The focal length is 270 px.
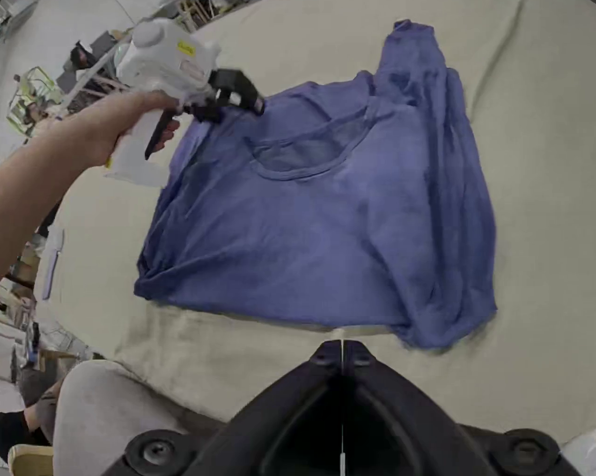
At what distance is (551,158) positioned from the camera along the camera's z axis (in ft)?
0.592

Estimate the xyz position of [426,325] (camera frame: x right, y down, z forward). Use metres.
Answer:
(0.097, 0.069, 0.183)

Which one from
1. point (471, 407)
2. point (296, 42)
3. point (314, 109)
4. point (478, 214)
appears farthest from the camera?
point (296, 42)

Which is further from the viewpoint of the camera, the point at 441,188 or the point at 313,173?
the point at 313,173

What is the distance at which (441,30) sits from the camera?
33.2 cm

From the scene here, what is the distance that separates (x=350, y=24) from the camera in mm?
449

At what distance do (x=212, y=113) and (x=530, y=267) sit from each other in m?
0.475

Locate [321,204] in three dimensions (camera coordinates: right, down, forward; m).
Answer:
(0.025, -0.036, 0.277)

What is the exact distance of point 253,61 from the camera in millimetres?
526

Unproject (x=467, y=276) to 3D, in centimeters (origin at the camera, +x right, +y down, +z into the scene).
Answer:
(13.7, 3.3, 18.6)

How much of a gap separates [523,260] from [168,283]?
39.4cm

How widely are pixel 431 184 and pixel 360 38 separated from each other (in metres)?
0.382

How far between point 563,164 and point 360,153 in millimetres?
229

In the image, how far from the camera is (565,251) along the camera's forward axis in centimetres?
15.0

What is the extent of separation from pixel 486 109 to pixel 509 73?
3.98 inches

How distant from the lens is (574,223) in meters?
0.151

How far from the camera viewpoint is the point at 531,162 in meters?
0.191

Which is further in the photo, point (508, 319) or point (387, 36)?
point (387, 36)

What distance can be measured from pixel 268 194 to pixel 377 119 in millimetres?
159

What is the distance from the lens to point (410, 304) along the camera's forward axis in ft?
0.636

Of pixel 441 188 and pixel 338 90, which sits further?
pixel 338 90

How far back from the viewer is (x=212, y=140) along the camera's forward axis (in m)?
0.413

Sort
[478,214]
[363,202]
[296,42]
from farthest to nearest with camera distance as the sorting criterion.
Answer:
[296,42] → [363,202] → [478,214]
